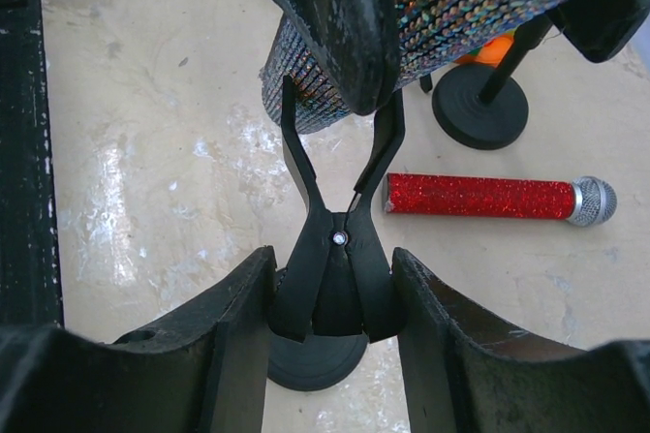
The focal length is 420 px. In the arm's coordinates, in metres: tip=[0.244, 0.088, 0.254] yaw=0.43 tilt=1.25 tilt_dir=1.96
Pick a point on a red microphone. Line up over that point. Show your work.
Red microphone: at (577, 201)
Spot straight below the gripper: (333, 281)
Gap right in the image ≈ 0.256 m
Gap up in the image ≈ 0.136 m
Image right, in the arm's axes = (cos(yaw), sin(yaw)) = (cos(0.43), sin(0.43)) = (0.909, 0.417)
Image up, in the arm's axes = (-sin(yaw), cos(yaw)) = (-0.417, 0.909)
Move = gap right × image right + gap up × image up = 0.256 × (0.909, 0.417) + 0.136 × (-0.417, 0.909) = (0.176, 0.230) m
Target = tip + move = (0.244, 0.088) + (0.176, 0.230) = (0.420, 0.318) m
Length of the move = √(0.176² + 0.230²) = 0.290 m
Lined up to begin with (within 0.02 m)? 0.290 ≥ 0.02, so no
